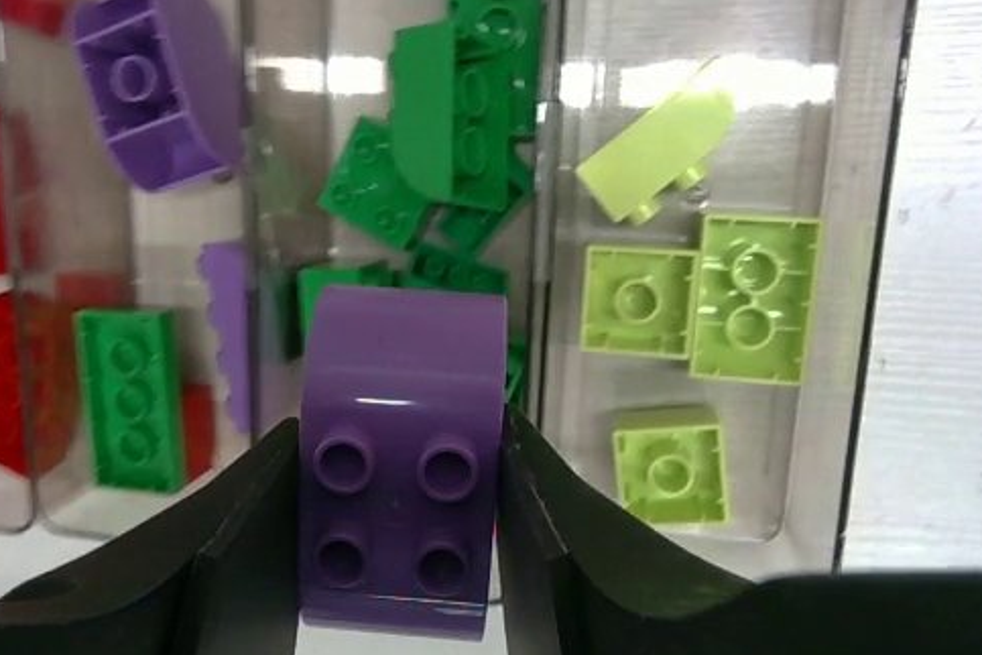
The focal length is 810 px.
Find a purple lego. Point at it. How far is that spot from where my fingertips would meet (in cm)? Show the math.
Where the fingertips would meet: at (402, 429), depth ≈ 14.9 cm
Purple lego: at (401, 409), depth ≈ 12.3 cm
Ahead = object depth - fingertip depth = 12.3 - 14.9 = -2.6 cm
Right of the fingertips ≈ 0.1 cm
Down from the fingertips ≈ -0.6 cm
Distance = sqrt(ahead^2 + right^2 + down^2) = sqrt((-2.6)^2 + 0.1^2 + (-0.6)^2) = 2.7 cm
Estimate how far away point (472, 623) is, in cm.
12.6
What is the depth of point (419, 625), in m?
0.127
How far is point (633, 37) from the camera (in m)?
0.243
